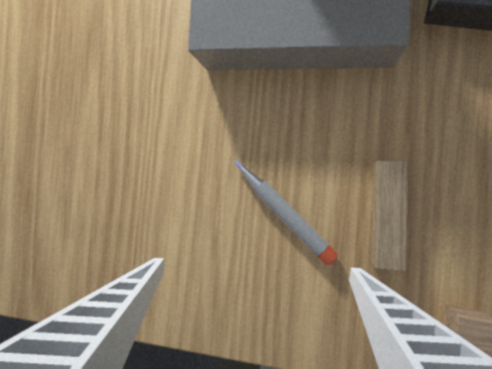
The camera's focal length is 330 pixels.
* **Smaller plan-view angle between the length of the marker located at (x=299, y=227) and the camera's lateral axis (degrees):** 45
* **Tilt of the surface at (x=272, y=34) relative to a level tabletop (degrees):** 0
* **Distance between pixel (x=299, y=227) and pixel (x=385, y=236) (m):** 0.054
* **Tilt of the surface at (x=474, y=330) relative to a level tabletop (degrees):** 0
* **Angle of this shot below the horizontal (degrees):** 78
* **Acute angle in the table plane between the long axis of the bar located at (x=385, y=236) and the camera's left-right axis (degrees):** 88
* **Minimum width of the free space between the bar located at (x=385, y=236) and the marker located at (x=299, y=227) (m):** 0.022
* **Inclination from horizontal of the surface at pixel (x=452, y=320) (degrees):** 90
